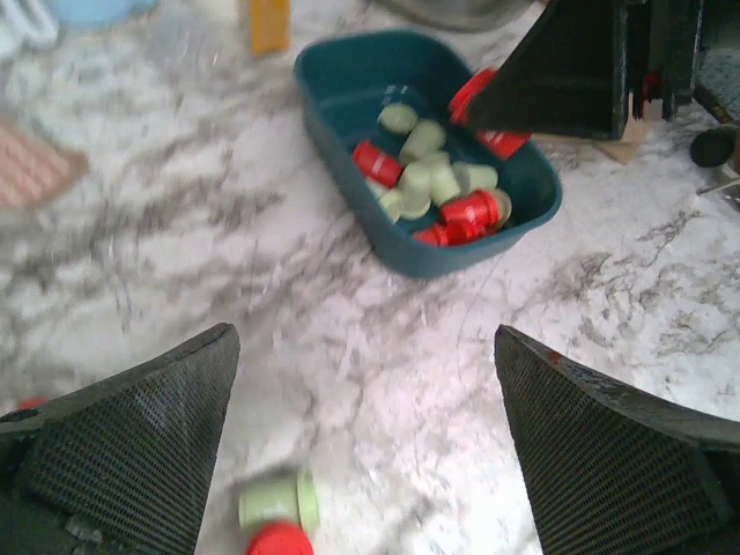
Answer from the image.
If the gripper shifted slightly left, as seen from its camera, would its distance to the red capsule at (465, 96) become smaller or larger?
Larger.

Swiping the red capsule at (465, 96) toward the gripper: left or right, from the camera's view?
Left.

